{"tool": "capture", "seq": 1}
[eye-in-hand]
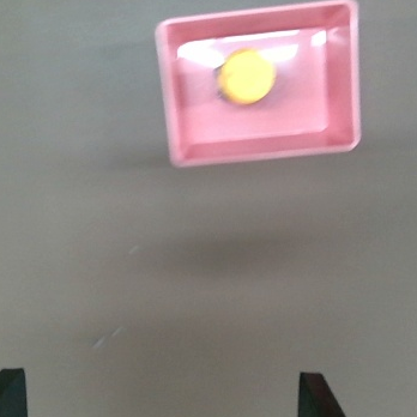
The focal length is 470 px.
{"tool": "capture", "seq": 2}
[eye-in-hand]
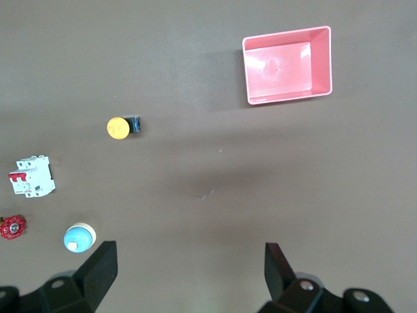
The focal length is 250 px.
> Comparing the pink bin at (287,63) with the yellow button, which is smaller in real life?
The yellow button
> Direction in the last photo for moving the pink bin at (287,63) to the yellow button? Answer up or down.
Down
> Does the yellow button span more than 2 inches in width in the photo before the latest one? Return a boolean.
False
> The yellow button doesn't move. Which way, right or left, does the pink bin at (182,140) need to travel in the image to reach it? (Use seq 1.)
Right
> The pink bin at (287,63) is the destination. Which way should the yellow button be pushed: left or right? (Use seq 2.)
Right
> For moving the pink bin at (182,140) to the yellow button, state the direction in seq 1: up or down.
Up
